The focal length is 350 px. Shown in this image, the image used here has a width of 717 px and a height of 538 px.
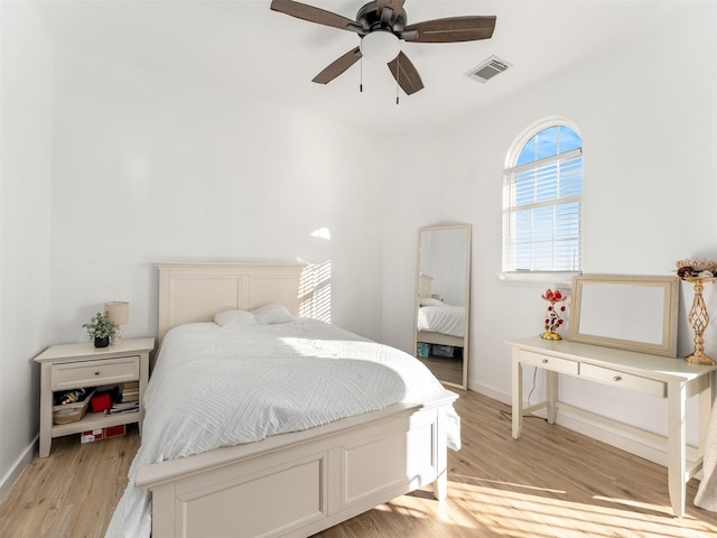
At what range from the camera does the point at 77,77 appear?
2848 millimetres

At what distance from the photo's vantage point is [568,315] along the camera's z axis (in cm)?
288

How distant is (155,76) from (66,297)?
2.02 metres

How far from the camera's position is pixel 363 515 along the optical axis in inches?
71.8

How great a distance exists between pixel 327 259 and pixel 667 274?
9.78ft

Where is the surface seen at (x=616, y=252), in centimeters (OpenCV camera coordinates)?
(188, -12, 259)

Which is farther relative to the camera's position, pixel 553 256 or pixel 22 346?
pixel 553 256

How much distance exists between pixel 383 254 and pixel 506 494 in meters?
3.01

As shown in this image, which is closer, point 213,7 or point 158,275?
point 213,7

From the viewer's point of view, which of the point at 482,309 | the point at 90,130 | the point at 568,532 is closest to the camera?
the point at 568,532

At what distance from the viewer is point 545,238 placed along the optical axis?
315 centimetres

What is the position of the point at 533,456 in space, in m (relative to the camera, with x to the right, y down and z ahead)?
(1.19, 1.28, 2.41)

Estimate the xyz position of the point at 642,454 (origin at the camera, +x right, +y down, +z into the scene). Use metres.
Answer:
(1.92, 1.26, 2.40)

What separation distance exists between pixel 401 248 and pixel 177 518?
11.7 ft

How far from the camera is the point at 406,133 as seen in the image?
174 inches

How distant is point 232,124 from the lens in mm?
3516

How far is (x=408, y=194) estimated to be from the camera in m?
4.40

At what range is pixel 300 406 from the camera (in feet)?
5.04

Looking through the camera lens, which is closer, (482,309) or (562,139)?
(562,139)

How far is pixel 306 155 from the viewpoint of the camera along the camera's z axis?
157 inches

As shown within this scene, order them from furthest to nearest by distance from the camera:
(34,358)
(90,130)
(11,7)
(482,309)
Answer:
(482,309)
(90,130)
(34,358)
(11,7)

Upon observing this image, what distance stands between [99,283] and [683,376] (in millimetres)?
3996

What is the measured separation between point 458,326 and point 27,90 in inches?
155
